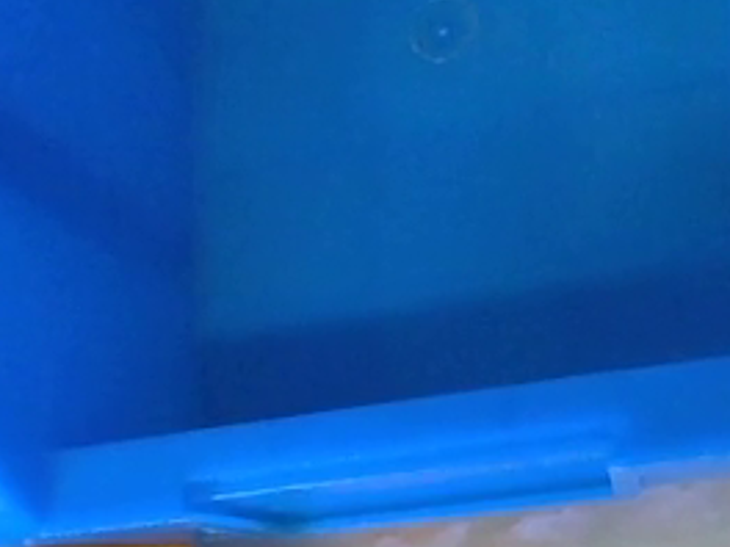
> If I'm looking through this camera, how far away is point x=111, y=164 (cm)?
Somewhere near 23.5 centimetres.
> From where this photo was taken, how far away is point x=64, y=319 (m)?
Its depth is about 0.210 metres.
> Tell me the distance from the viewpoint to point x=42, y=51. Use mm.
222 millimetres, roughly.
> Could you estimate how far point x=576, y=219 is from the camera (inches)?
Maybe 9.0 inches.
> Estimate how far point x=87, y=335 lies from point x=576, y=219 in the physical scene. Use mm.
About 101 millimetres, straight-line.
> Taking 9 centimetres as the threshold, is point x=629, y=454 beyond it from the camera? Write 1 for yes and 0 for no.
1
